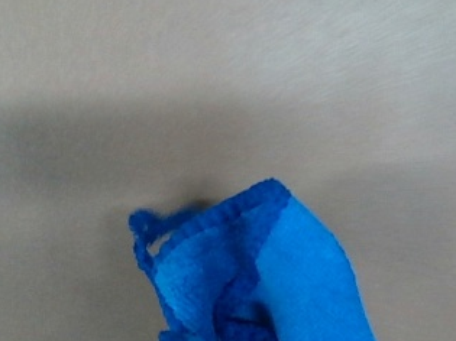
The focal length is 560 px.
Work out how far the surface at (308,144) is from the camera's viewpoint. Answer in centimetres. Looks like 20.4 centimetres.
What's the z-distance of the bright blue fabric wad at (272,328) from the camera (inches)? 5.3 inches or so.
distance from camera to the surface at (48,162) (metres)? The camera is 0.209 metres from the surface at (48,162).
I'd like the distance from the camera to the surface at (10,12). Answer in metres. 0.202 metres.
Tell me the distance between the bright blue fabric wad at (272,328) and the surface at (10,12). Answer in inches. Estimated: 5.6 inches.
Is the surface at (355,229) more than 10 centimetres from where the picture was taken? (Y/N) Y.
